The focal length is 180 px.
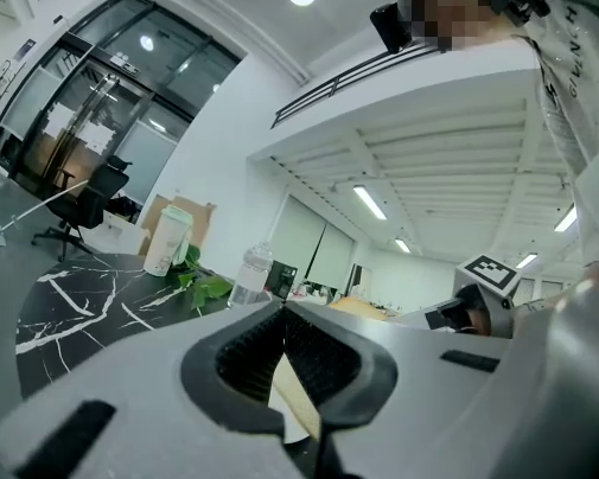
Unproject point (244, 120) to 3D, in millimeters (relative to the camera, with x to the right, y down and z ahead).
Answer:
(-1031, -2291, 2887)

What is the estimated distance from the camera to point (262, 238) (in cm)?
366.3

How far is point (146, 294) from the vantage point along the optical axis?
28.5cm

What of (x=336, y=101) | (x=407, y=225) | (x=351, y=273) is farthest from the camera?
(x=351, y=273)

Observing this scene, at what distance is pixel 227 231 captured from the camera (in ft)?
10.24

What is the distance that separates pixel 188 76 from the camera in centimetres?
216.2

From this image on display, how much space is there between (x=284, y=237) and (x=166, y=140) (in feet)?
10.52

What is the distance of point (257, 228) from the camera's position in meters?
3.54

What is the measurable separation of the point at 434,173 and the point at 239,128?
3.42 metres

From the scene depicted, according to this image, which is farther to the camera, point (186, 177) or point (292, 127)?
point (186, 177)

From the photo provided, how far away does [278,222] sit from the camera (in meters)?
3.93

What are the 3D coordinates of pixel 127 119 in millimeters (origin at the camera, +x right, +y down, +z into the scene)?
(-2788, -1882, 1739)

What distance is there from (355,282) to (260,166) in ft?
15.61

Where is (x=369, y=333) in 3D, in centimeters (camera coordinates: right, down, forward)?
(3.1, 4.2, 7.4)

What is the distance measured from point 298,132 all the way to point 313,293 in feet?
14.37

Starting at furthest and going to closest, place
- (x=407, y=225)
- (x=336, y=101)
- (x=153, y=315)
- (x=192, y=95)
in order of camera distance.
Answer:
1. (x=407, y=225)
2. (x=192, y=95)
3. (x=336, y=101)
4. (x=153, y=315)

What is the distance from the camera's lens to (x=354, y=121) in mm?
1599

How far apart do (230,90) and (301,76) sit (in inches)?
70.55

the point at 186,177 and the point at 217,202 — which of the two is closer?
the point at 186,177

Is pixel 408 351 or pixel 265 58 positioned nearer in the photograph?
pixel 408 351

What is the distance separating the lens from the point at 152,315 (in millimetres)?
239

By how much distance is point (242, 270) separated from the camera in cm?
45.9

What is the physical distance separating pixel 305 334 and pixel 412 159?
2.84 m
